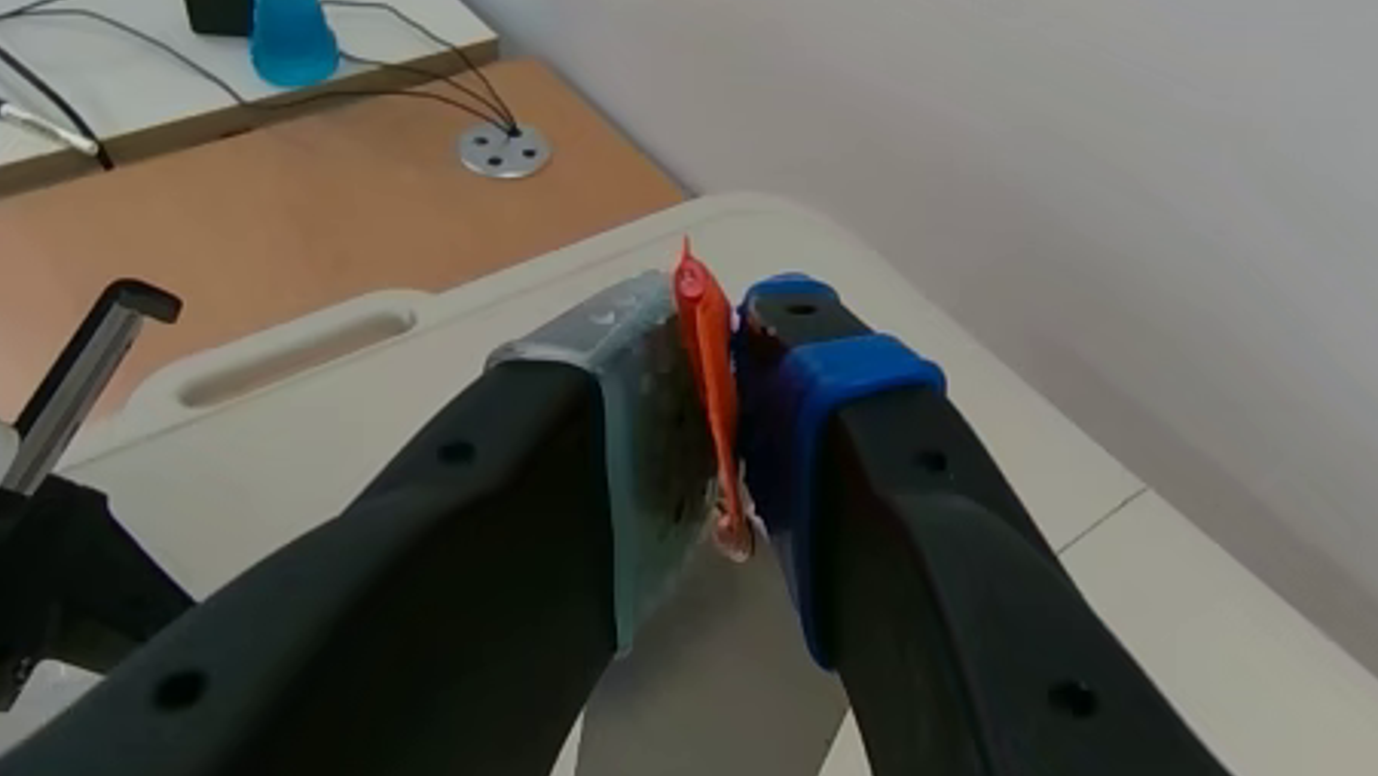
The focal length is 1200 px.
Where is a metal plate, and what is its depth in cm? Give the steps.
Location: (493, 154)
Endpoints: (459, 147), (550, 155)
Span in pixels = sqrt((550 - 459)^2 + (155 - 147)^2) = 91 px
Actual span ≈ 7.4 cm
Distance = focal length * actual span / span in pixels = 1200 * 7.4 / 91 = 97.6 cm
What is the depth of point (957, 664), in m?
0.068
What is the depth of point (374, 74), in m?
1.015
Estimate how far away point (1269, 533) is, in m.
0.669
